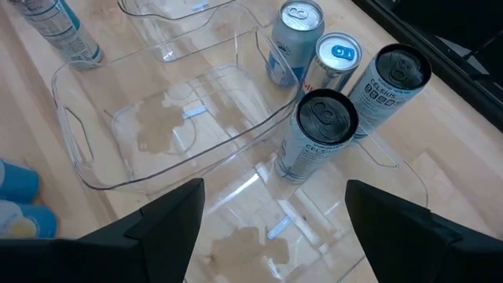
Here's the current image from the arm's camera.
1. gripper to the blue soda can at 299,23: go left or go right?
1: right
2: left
1
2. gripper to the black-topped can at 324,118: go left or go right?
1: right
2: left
1
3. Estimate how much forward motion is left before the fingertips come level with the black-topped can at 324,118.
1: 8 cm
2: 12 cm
2
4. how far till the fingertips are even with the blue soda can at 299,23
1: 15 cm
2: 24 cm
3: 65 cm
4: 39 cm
2
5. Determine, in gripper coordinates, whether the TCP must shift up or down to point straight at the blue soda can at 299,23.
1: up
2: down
1
